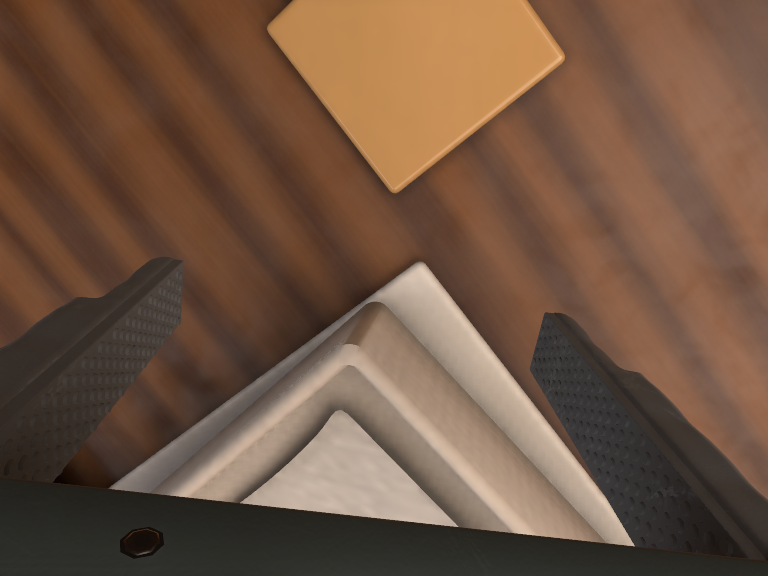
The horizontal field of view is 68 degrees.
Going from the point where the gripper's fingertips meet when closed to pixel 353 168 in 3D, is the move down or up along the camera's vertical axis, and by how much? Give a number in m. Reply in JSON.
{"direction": "up", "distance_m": 0.082}

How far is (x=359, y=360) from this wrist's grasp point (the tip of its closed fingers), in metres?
0.078

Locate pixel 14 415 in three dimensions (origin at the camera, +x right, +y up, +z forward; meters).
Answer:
(-0.066, -0.023, 0.103)

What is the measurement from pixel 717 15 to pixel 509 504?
27.2 centimetres

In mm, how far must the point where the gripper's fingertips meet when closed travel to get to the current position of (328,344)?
124

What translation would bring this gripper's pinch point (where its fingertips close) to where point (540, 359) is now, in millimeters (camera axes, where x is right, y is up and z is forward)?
(63, -15, -2)

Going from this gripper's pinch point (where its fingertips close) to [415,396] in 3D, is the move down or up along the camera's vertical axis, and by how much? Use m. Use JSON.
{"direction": "down", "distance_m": 0.045}

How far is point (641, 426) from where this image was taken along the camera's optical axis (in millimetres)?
137

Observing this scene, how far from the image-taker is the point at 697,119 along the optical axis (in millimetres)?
308

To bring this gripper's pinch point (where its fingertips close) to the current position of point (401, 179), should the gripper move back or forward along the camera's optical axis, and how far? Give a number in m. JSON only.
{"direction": "forward", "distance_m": 0.126}

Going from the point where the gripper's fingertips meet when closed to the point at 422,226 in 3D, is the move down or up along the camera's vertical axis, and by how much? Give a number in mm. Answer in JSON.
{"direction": "up", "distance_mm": 48}

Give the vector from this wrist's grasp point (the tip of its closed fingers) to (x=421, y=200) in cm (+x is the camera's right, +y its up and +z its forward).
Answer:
(3.0, 6.3, 13.6)

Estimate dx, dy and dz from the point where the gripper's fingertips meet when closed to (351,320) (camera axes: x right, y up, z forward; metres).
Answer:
(-0.012, -0.009, 0.132)

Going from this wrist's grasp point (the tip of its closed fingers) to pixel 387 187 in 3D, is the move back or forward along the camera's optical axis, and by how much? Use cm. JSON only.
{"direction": "forward", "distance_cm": 13.1}

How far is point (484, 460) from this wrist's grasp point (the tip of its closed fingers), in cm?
14.2

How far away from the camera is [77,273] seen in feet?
1.295

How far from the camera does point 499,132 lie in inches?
12.84

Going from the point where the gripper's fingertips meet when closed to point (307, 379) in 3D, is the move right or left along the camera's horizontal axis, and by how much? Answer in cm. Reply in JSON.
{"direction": "left", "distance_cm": 3.1}

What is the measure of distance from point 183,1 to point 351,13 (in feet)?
0.336

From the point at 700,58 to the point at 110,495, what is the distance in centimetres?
33.7
